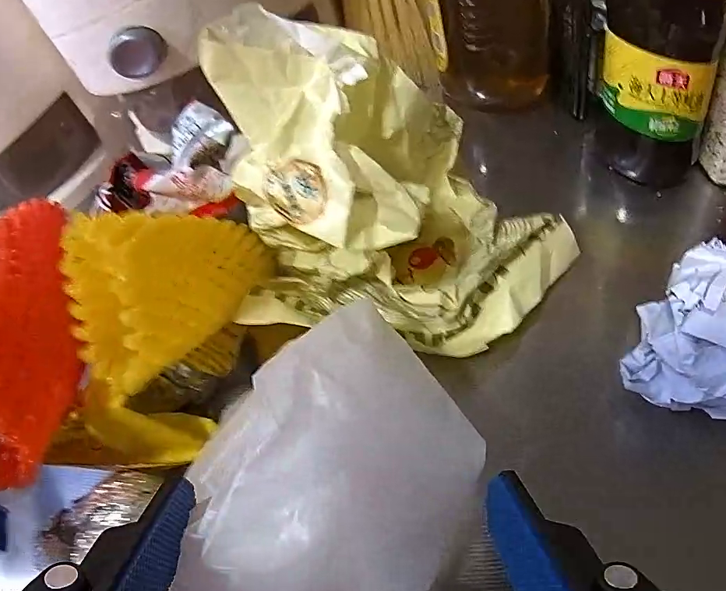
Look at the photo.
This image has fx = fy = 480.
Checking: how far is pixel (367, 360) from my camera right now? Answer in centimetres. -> 11.2 cm.
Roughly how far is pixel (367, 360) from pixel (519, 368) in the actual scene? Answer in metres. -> 0.072 m.
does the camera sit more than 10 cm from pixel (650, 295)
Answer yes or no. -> Yes.
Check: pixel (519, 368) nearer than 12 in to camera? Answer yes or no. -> Yes.
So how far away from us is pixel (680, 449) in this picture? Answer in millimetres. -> 128 mm.
